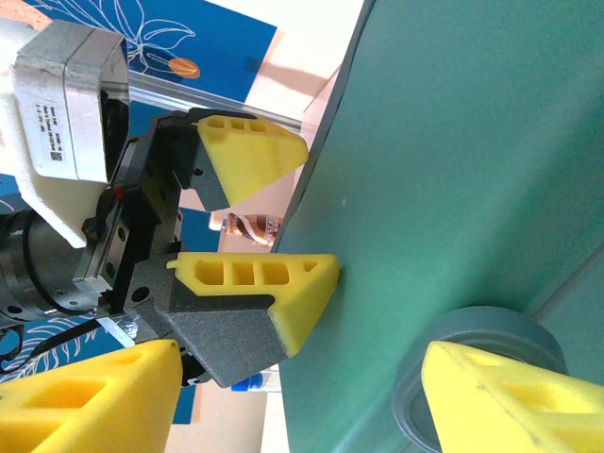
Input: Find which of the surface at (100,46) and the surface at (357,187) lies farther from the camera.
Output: the surface at (357,187)
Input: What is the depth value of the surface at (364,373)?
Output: 12.1 cm from the camera.
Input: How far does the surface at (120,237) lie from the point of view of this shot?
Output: Roughly 15.9 cm from the viewpoint.
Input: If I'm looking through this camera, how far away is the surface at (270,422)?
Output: I'd estimate 65.6 cm.
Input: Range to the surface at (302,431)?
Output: 15.6 cm, roughly.
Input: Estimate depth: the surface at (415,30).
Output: The depth is 13.1 cm.
